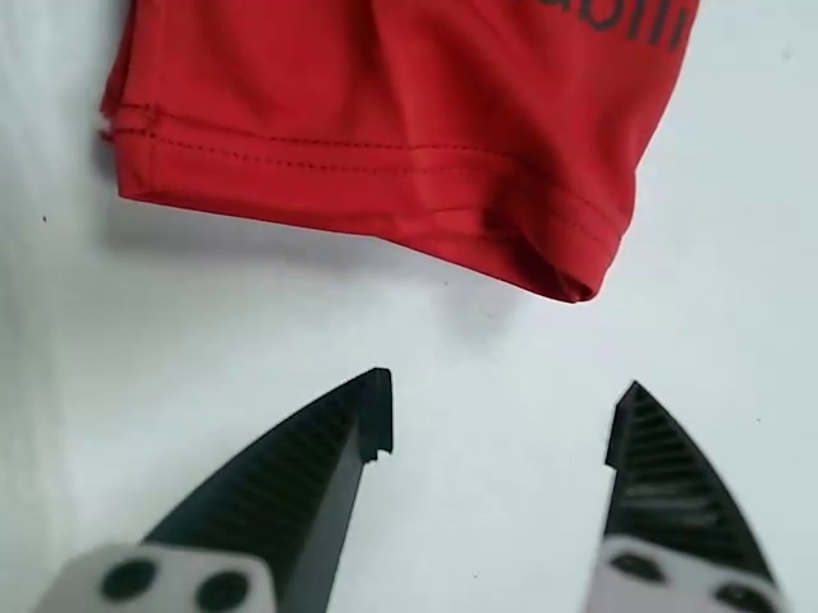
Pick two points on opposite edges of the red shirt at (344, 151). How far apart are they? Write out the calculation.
Real span ≈ 13.1 cm
Opposite edges: (114, 151), (644, 151)
Span in the image = 644 − 114 = 530 px
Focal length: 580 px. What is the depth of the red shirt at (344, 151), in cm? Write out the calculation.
Depth = focal length × real span / span in the image = 580 × 13.1 / 530 = 14.3 cm
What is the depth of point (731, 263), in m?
0.205
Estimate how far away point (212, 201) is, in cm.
13.2
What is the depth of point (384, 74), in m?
0.133
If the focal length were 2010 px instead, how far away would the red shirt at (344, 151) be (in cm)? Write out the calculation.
Depth = focal length × real span / span in the image = 2010 × 13.1 / 530 = 49.7 cm
